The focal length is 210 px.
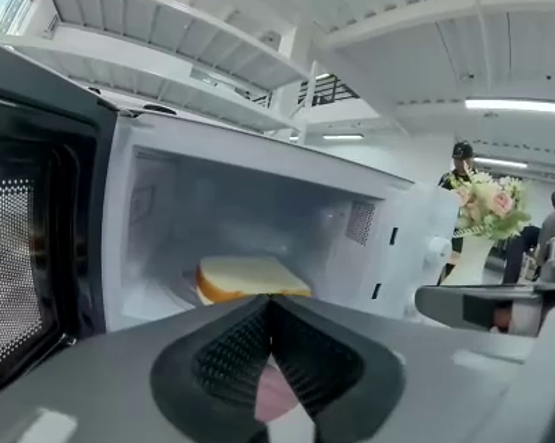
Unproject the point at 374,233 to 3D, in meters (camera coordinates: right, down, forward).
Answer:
(0.122, 0.017, 0.250)

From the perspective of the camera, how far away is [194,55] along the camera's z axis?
122.6 cm

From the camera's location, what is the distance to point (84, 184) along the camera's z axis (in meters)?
0.117

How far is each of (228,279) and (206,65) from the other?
1830 mm

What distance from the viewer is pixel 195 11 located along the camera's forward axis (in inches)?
30.21

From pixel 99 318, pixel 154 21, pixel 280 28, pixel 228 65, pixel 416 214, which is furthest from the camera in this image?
pixel 280 28

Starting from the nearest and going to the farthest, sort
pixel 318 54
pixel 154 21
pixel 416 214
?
1. pixel 416 214
2. pixel 154 21
3. pixel 318 54

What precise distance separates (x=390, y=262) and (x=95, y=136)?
340mm

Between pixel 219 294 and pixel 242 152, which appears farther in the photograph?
pixel 219 294

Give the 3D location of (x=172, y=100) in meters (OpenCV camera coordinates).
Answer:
(-0.762, -0.854, 1.235)

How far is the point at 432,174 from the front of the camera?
318.8 centimetres

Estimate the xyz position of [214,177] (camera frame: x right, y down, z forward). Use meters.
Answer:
(-0.129, -0.089, 0.407)

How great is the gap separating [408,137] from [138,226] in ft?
14.934

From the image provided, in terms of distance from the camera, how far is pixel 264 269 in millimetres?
290

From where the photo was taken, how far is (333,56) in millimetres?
1998

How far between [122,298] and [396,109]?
414.4cm

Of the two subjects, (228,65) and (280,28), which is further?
(280,28)

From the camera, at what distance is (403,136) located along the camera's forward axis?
11.629 ft

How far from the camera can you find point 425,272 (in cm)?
24.4

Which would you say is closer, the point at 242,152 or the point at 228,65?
the point at 242,152

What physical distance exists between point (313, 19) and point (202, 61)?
142.2 cm

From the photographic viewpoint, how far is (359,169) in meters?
0.215

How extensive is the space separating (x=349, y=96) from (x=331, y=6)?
266.0cm
